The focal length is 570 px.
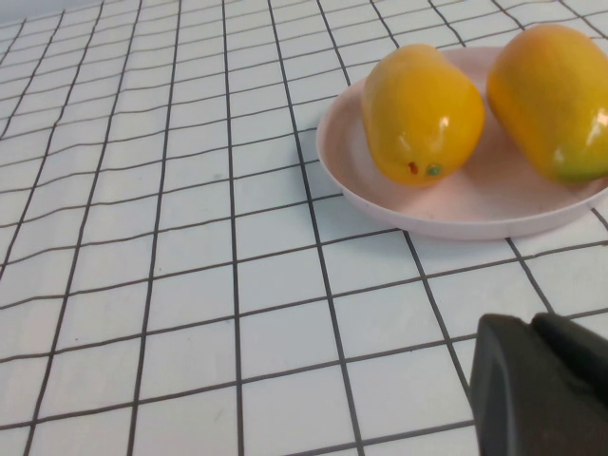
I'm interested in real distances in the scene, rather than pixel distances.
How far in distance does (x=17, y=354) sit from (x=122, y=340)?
0.06 meters

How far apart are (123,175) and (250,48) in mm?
200

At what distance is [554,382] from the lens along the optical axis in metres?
0.08

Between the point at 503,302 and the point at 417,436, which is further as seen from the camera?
the point at 503,302

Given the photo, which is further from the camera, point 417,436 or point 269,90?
point 269,90

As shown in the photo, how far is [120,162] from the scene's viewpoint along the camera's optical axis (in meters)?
0.45

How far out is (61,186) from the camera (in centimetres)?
44.3

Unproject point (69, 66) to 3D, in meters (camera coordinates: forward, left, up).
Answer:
(0.627, 0.250, 0.183)

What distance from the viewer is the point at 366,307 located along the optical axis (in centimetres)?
29.2

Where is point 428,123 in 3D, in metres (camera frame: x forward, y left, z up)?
(0.300, -0.067, 0.059)

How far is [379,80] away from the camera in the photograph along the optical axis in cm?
33.7

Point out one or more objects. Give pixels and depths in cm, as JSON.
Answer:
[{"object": "pink plate", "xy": [456, 204], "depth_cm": 33.1}]

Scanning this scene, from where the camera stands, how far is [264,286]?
31.9 centimetres

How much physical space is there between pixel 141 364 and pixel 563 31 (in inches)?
11.80

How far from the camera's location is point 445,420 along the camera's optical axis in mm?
239

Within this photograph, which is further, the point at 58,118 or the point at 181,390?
the point at 58,118

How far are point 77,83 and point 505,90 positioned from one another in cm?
43.5

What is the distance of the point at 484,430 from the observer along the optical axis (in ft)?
0.22
